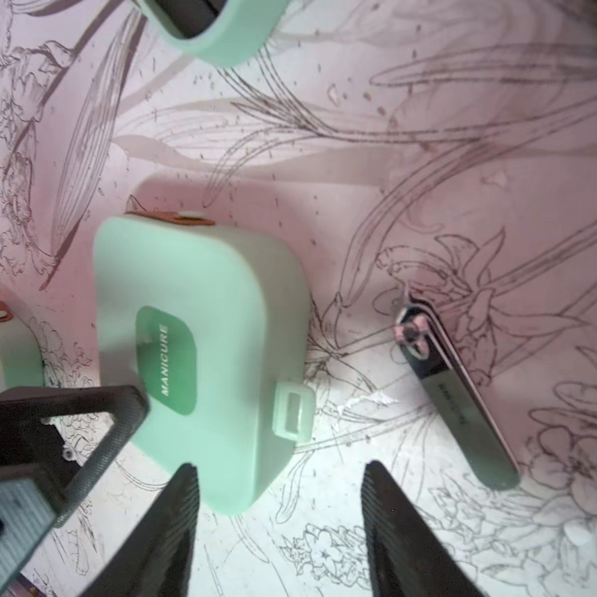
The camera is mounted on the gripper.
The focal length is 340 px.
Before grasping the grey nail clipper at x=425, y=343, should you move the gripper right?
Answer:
yes
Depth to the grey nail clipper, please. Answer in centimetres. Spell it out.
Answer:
nine centimetres
